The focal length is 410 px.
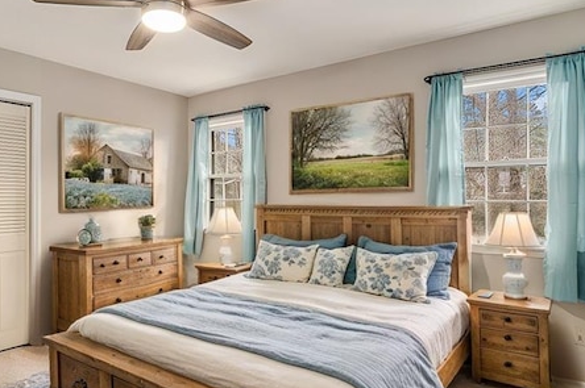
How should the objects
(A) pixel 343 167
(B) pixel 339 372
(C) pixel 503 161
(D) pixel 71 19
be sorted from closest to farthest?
(B) pixel 339 372 → (D) pixel 71 19 → (C) pixel 503 161 → (A) pixel 343 167

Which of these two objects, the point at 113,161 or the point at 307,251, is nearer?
the point at 307,251

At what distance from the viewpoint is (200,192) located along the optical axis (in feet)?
16.4

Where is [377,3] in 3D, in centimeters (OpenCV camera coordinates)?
(57, -131, 294)

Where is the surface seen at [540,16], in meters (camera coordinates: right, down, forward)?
(1.79, -1.30, 3.27)

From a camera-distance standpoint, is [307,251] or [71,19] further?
[307,251]

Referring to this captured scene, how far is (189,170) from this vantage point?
5.11 m

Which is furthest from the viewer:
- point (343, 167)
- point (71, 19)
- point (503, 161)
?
point (343, 167)

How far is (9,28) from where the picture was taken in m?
3.02

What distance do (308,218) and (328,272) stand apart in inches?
30.7

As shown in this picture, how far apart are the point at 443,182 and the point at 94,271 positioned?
313 cm

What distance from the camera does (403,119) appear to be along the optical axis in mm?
3827

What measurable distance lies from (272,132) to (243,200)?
2.73ft

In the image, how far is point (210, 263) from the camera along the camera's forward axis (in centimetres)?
463

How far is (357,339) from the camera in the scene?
7.09 ft

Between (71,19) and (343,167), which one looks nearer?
(71,19)

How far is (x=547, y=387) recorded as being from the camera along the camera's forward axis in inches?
113

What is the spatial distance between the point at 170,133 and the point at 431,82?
3.02m

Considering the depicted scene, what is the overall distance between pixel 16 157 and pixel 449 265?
3.82 m

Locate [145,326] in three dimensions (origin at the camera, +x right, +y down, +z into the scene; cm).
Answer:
(-87, 78, 235)

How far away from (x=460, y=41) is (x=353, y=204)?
64.4 inches

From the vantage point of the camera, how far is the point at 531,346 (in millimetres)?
2920

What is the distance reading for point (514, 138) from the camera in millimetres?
3476
